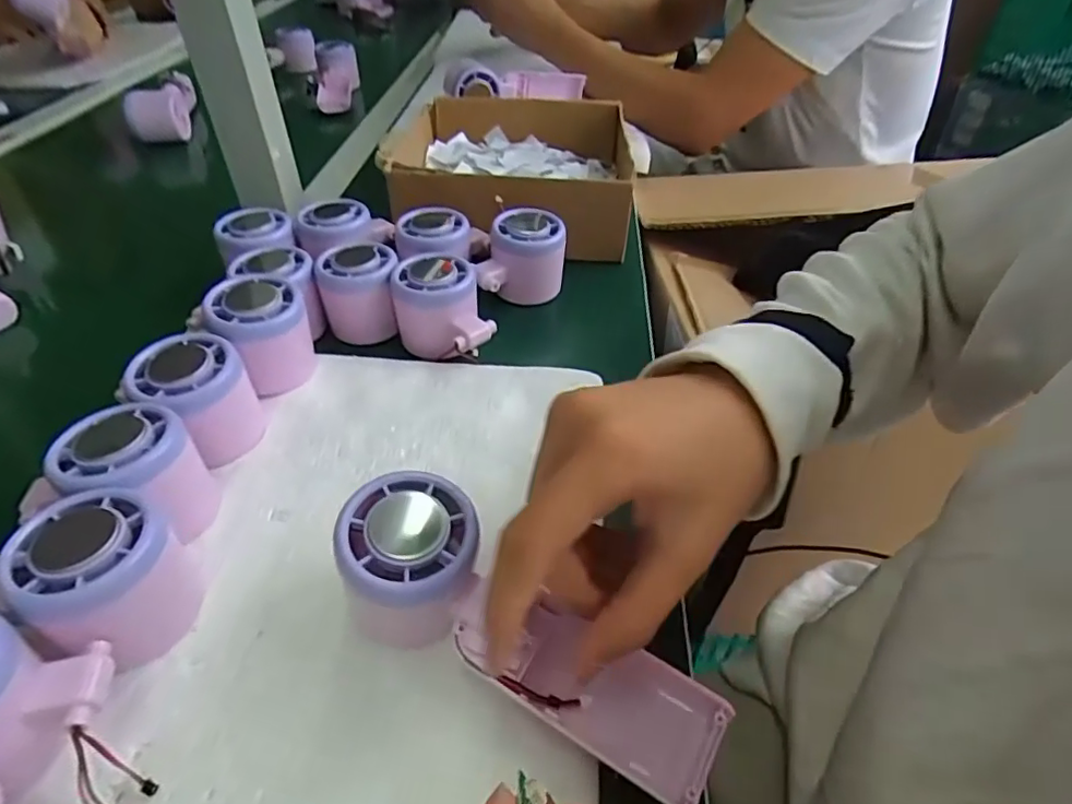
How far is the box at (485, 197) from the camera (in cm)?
57.7
